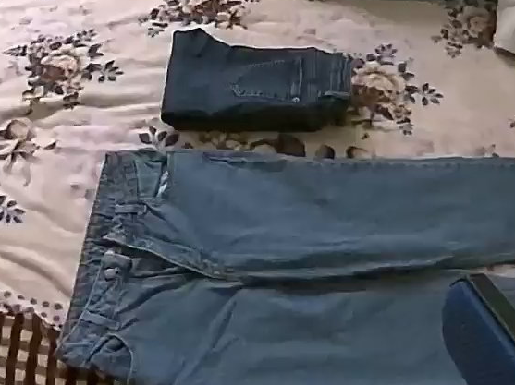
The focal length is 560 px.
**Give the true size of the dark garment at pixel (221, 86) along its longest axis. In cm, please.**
End to end, the dark garment at pixel (221, 86) spans about 31.9 centimetres.

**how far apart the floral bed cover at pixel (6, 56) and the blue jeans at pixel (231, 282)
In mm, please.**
Measured point to point, the floral bed cover at pixel (6, 56) and the blue jeans at pixel (231, 282) are 674 millimetres apart.

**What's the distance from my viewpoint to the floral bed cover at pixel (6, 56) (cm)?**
The camera is separated from the floral bed cover at pixel (6, 56) by 112.2 centimetres.

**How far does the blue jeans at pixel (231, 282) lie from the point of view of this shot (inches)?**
Seen from the camera, the blue jeans at pixel (231, 282) lies at a depth of 30.7 inches.

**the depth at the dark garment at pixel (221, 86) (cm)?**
The dark garment at pixel (221, 86) has a depth from the camera of 97.2 centimetres.

